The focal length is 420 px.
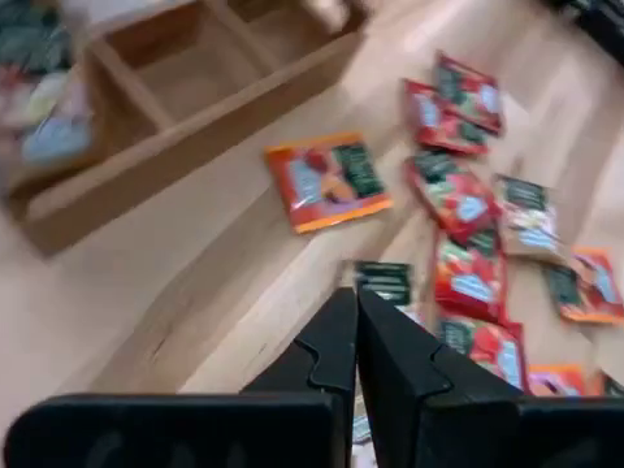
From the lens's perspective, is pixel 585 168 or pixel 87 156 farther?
pixel 585 168

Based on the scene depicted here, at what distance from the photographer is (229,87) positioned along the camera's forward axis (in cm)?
28.5

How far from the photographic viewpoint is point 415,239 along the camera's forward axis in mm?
303

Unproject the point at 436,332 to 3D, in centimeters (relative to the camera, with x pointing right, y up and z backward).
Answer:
(8.3, -6.6, -27.9)

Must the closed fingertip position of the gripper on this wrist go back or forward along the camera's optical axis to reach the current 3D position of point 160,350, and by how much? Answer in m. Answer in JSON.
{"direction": "forward", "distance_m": 0.112}

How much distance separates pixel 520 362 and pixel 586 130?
0.285m

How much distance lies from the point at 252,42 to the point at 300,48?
71 millimetres

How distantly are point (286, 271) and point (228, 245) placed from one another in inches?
1.52

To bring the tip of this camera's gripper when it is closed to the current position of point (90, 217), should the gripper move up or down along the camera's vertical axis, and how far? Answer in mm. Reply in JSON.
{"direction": "up", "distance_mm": 29}

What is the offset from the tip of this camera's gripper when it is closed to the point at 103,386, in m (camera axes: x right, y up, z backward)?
(-0.115, -0.054, -0.097)

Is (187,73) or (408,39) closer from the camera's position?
(187,73)

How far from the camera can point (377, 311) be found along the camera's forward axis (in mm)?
89

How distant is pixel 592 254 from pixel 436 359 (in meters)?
0.372

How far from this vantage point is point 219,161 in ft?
0.891

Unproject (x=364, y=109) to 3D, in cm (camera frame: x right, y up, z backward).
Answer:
(4.2, 9.8, -33.2)

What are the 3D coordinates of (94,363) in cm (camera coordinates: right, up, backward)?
(-10.7, -6.4, -20.8)

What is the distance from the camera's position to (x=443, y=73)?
1.223ft

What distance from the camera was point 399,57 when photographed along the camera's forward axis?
0.369m

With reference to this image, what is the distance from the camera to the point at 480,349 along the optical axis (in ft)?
0.927

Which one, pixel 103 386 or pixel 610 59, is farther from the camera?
pixel 610 59

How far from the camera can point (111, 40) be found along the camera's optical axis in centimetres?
22.8

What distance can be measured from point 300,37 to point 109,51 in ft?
0.484

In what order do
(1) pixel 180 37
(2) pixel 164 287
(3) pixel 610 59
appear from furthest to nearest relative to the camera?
(3) pixel 610 59 → (1) pixel 180 37 → (2) pixel 164 287

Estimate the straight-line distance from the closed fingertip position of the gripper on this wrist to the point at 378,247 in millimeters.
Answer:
185

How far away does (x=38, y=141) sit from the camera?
0.189 meters

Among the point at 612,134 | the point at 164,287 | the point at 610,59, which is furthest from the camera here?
the point at 610,59

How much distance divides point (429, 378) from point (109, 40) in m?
0.243
